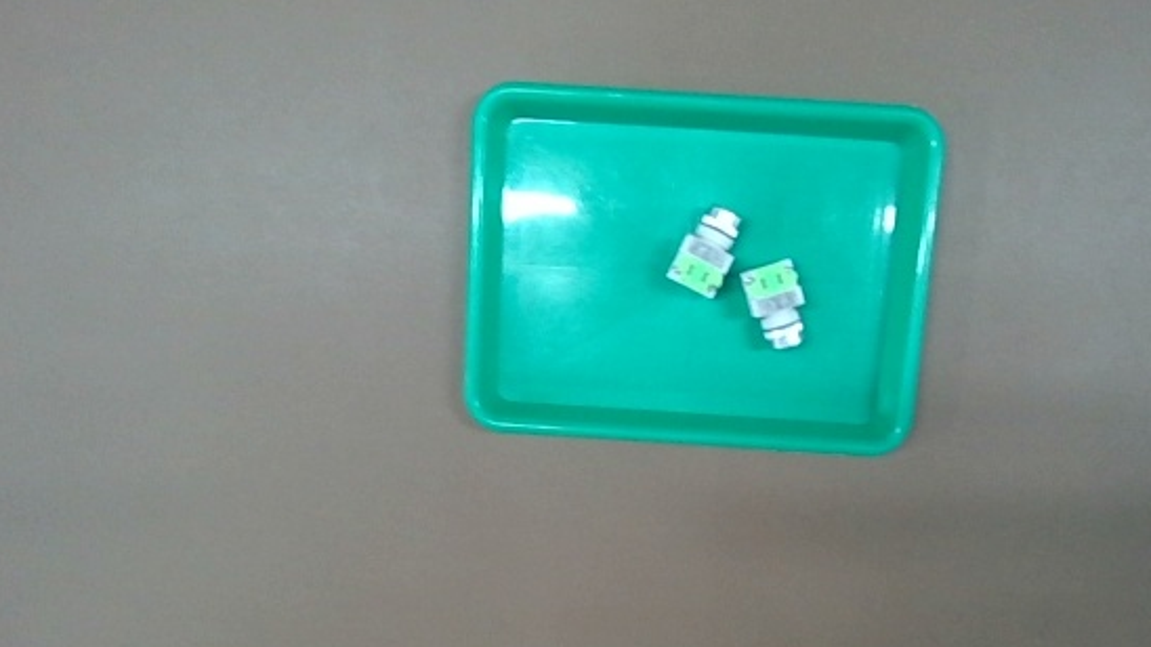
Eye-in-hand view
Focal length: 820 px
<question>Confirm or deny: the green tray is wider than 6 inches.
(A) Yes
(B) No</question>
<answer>(A) Yes</answer>
